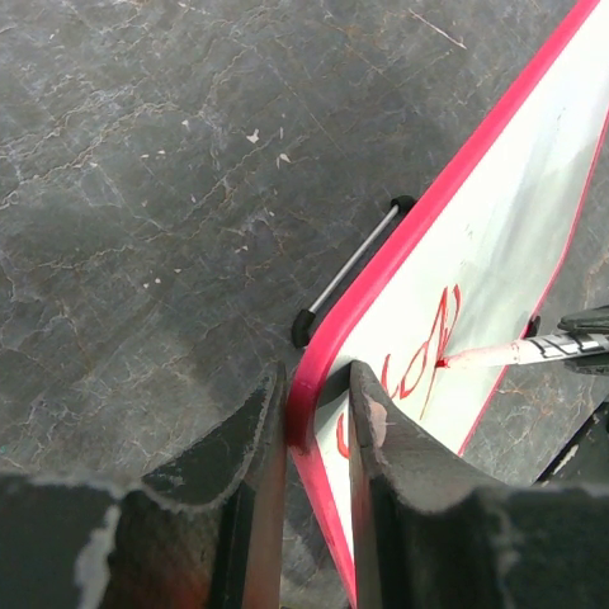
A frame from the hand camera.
Which side would I find the marker at pixel (552, 348) on relative to my fingers, left or right?

Right.

Give the along-axis distance from the fingertip plane to the marker at pixel (552, 348). Give it in centimetres. No need to be exact.

Approx. 4 cm.

